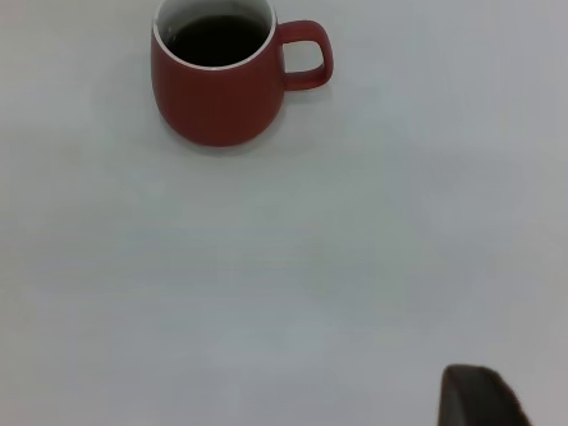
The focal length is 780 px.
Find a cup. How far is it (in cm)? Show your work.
Position in the image: (223, 104)
Edge pixels: (158, 107), (275, 16)
Size in pixels = √((275 - 158)² + (107 - 16)²) = 148 px
True size ≈ 10.6 cm
Distance from the camera = focal length · true size / size in pixels = 780 · 10.6 / 148 = 55.9 cm
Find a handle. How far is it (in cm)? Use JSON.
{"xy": [299, 30], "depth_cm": 52.4}
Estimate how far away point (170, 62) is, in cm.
49.2
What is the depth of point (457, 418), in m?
0.107
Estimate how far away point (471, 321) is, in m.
0.513
